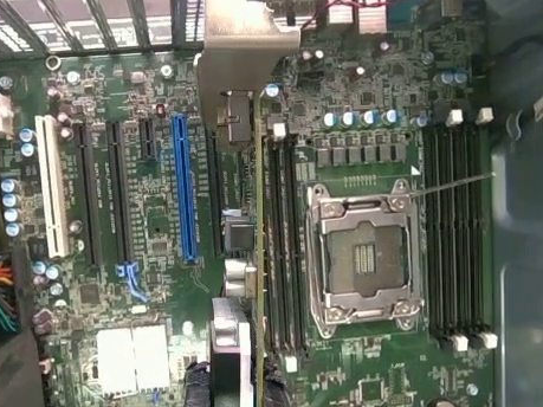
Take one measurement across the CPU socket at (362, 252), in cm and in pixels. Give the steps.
Physical size ≈ 8.4 cm
Edges: (359, 197), (367, 322)
Apparent size = √((367 - 359)² + (322 - 197)²) = 125 px
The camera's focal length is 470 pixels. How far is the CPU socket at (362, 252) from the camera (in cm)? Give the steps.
Depth = focal length · physical size / apparent size = 470 · 8.4 / 125 = 31.6 cm
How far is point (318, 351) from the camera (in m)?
0.32
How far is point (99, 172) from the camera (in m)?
0.30
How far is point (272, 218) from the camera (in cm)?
30.3
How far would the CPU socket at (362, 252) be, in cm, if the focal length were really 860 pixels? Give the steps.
Depth = focal length · physical size / apparent size = 860 · 8.4 / 125 = 57.8 cm
